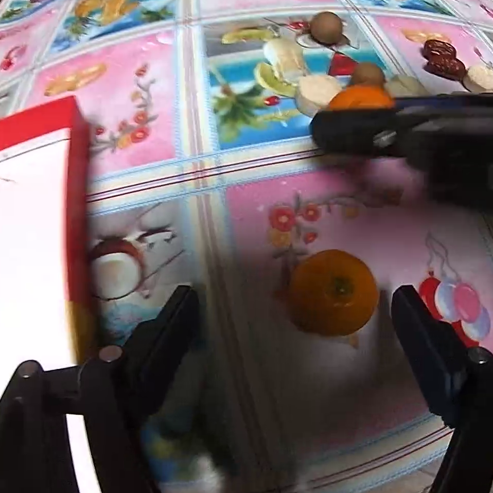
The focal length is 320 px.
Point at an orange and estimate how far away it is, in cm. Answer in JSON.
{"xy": [332, 293], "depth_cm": 9.9}
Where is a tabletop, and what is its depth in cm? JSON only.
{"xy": [349, 200], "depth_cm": 14.5}
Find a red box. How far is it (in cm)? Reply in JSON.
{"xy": [73, 190], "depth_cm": 11.4}
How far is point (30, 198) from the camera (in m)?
0.123
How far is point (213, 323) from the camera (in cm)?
11.4
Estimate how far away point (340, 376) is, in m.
0.109
